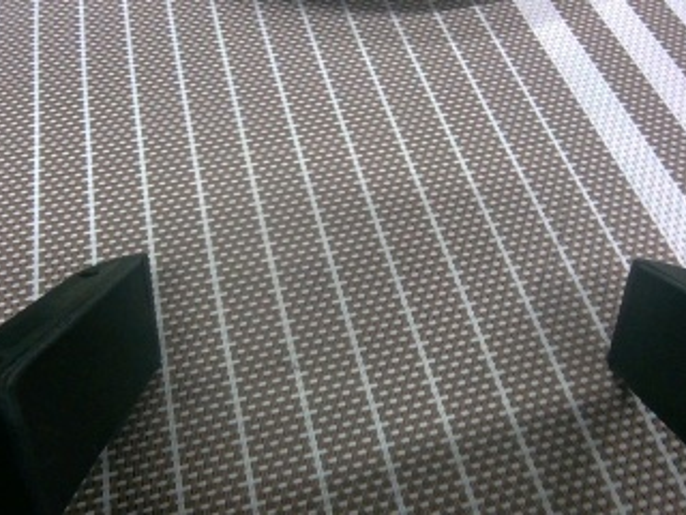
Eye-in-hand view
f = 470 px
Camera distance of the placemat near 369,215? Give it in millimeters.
The depth is 109 mm.
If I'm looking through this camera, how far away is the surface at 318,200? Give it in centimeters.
About 11.1 cm.
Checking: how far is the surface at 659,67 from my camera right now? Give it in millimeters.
131 mm or so.
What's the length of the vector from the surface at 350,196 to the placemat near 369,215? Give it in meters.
0.007 m
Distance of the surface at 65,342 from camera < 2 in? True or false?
false
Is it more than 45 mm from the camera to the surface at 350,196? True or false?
true
